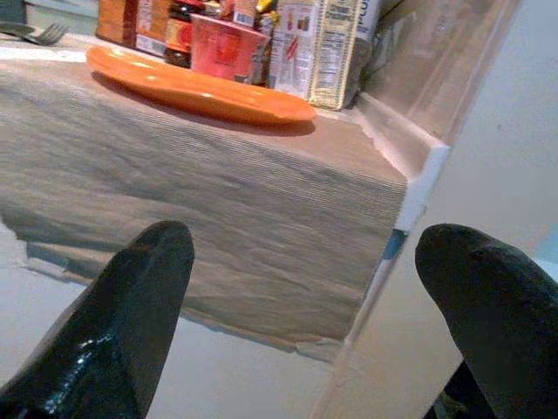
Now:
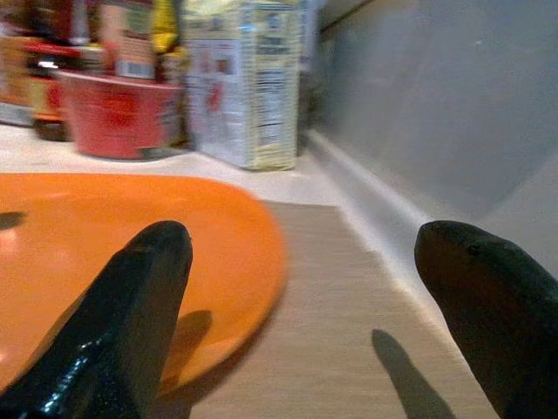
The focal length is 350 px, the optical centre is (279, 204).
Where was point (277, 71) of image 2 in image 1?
[339, 32]
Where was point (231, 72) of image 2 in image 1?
[306, 29]
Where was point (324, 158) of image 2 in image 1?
[367, 108]
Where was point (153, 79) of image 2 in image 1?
[252, 28]
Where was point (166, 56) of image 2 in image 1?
[262, 15]
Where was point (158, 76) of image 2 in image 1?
[255, 28]
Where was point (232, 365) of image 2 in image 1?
[279, 136]
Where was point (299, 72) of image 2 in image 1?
[355, 37]
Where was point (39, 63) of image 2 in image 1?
[178, 10]
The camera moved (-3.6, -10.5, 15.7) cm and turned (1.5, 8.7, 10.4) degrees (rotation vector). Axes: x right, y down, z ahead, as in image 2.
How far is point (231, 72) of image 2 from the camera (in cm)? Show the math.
Match in image 1: (306, 29)
Lens distortion: small
Without the rotation = (306, 29) rotated by (-1.5, -8.7, -10.4) degrees = (222, 42)
Disparity in y = 42 − 72 = -30 px
Pixels from centre = 42 − 204 = -162 px
Depth = (focal length × move down − pixels from centre × move ahead) ÷ disparity = (350 × (-10.5) − (-162) × 15.7) ÷ (-30) = (-3675 − (-2543.4)) ÷ (-30) = -1131.6 ÷ (-30) = 37.7 cm
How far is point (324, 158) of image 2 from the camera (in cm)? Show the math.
Match in image 1: (367, 108)
Lens distortion: small
Without the rotation = (367, 108) rotated by (-1.5, -8.7, -10.4) degrees = (295, 111)
Disparity in y = 111 − 158 = -47 px
Pixels from centre = 111 − 204 = -93 px
Depth = (focal length × move down − pixels from centre × move ahead) ÷ disparity = (350 × (-10.5) − (-93) × 15.7) ÷ (-47) = (-3675 − (-1460.1)) ÷ (-47) = -2214.9 ÷ (-47) = 47.1 cm
